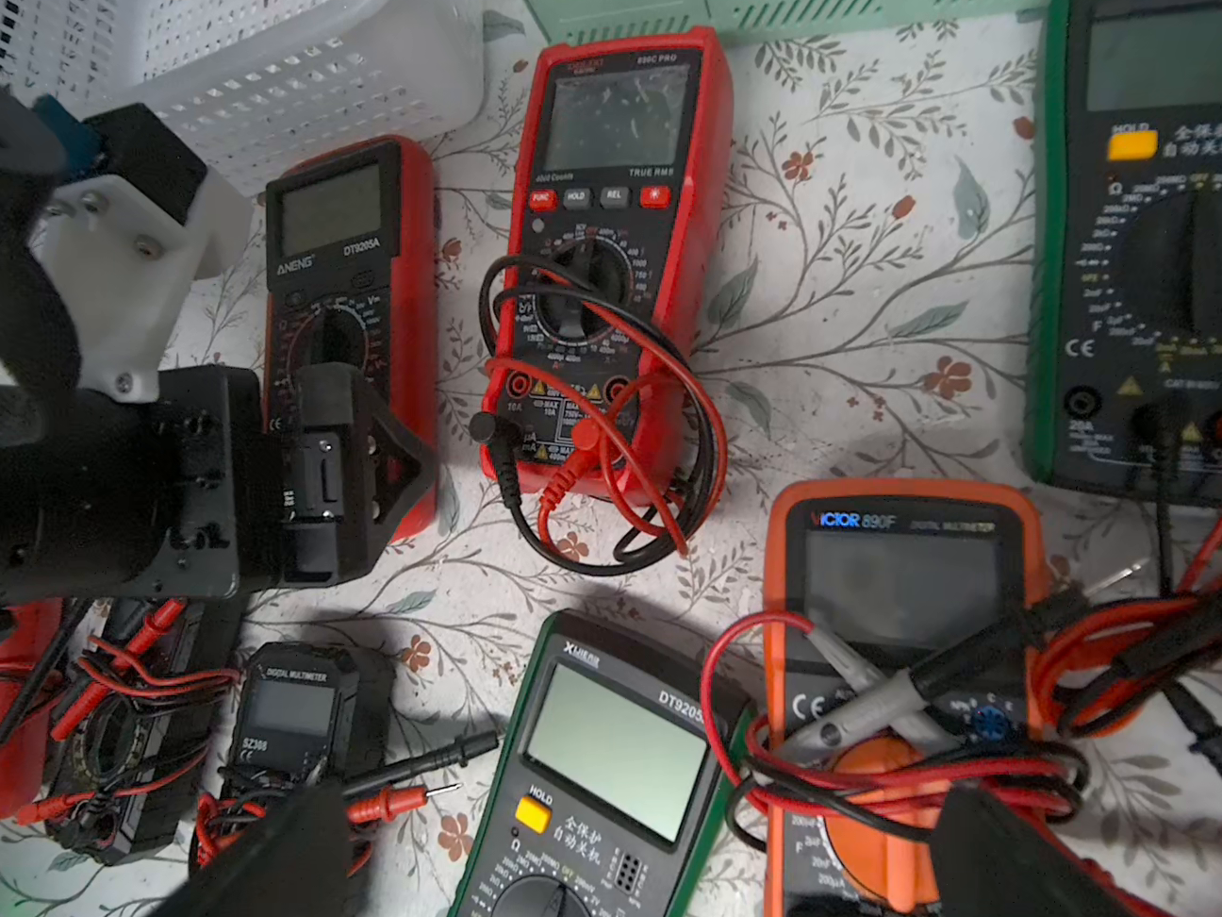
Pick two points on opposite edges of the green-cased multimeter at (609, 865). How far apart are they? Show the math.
Real size ≈ 8.5 cm
Edge pixels: (479, 823), (692, 892)
Size in pixels = √((692 - 479)² + (892 - 823)²) = 224 px
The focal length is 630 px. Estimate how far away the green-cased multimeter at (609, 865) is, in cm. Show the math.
Distance = focal length · real size / size in pixels = 630 · 8.5 / 224 = 23.9 cm
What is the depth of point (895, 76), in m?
0.277
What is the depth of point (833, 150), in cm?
27.9
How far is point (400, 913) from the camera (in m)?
0.278
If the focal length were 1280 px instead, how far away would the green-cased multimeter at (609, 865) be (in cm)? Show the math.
Distance = focal length · real size / size in pixels = 1280 · 8.5 / 224 = 48.6 cm
